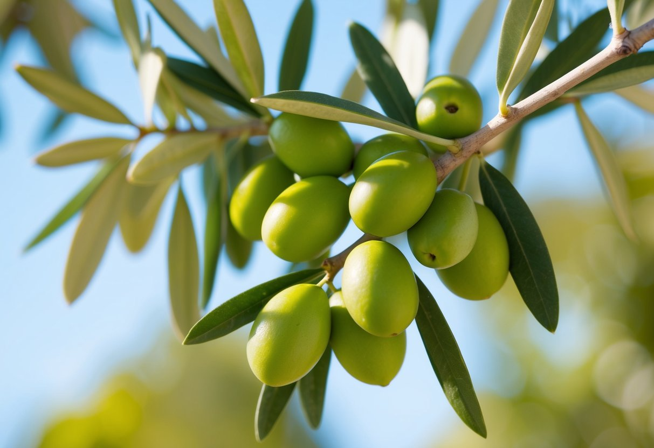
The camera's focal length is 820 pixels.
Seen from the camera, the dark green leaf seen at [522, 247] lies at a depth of 203 mm.
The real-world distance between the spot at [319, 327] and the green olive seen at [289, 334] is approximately 8 mm.
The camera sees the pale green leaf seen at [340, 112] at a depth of 182 mm.
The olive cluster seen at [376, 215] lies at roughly 182 mm from the camera.
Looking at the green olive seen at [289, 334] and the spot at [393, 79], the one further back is the spot at [393, 79].
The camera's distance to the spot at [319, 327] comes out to 189 mm.
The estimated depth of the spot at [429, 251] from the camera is 186 mm.
